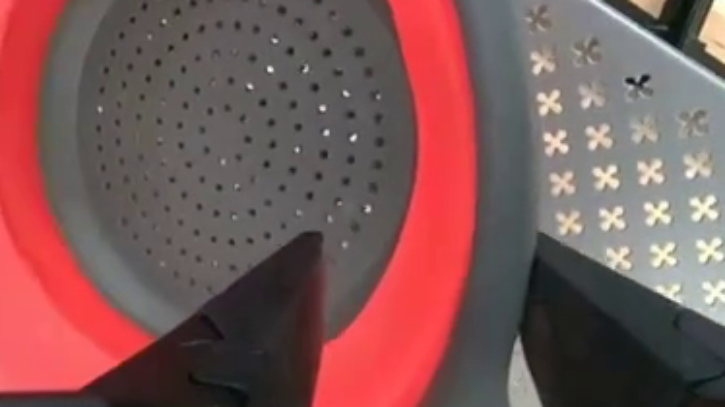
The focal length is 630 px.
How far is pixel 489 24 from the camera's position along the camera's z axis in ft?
0.294

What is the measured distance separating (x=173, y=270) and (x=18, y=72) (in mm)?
78

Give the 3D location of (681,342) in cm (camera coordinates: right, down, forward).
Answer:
(3.4, 1.5, 6.7)

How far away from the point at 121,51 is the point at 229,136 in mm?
45

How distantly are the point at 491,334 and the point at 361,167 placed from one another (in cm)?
8.9

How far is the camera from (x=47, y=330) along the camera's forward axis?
0.186 metres

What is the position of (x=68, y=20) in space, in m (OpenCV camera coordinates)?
(-0.092, -0.057, 0.194)

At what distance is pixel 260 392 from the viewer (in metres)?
0.068

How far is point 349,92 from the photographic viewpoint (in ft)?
0.569

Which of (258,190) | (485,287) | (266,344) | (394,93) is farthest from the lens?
(258,190)

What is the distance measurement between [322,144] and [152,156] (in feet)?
0.193

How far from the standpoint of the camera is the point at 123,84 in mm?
199

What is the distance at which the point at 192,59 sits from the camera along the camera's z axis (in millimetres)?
188

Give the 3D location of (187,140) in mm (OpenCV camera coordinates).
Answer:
(-54, -20, 195)

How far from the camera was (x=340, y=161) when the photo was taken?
0.179 meters

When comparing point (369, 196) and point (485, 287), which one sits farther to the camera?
point (369, 196)

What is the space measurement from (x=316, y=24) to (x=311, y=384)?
0.351 ft

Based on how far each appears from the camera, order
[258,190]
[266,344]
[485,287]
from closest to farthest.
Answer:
[266,344] → [485,287] → [258,190]

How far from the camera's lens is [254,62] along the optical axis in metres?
0.183

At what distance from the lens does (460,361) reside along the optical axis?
97mm

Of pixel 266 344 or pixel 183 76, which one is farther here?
pixel 183 76

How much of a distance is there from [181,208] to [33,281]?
48 mm

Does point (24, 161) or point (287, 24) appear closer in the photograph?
point (287, 24)
